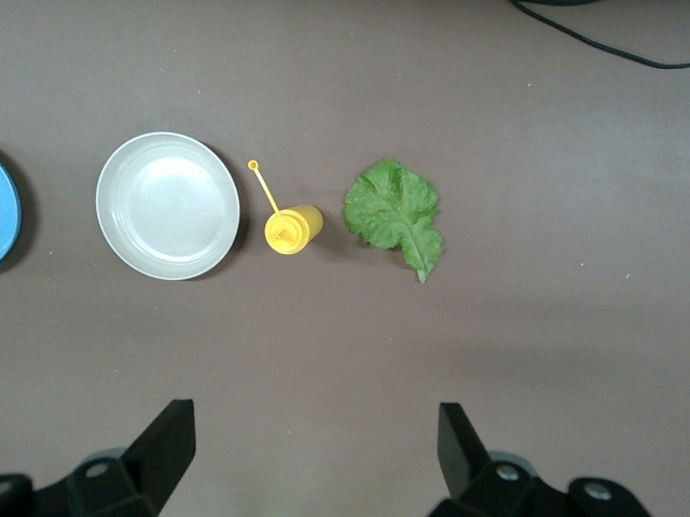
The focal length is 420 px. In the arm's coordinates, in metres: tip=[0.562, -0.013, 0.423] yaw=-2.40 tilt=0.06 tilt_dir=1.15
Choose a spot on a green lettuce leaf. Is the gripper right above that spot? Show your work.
Green lettuce leaf: pixel (391, 204)
Where the gripper would land: (353, 260)
Error right in the image ~ 0.051 m
Error up in the image ~ 0.078 m
Image right, in the arm's axes = (cos(yaw), sin(yaw)) = (cos(-2.40), sin(-2.40)) = (-0.737, -0.675)
Image up, in the arm's axes = (-sin(yaw), cos(yaw)) = (0.675, -0.737)
Move = error right * image right + error up * image up = 0.051 * (-0.737, -0.675) + 0.078 * (0.675, -0.737) = (0.015, -0.092) m
Goal = tip + move = (0.562, -0.013) + (0.015, -0.092) = (0.577, -0.105) m
Distance to move = sqrt(0.015**2 + (-0.092)**2) = 0.093 m
Lined up (within 0.02 m)? 0.093 >= 0.02, so no
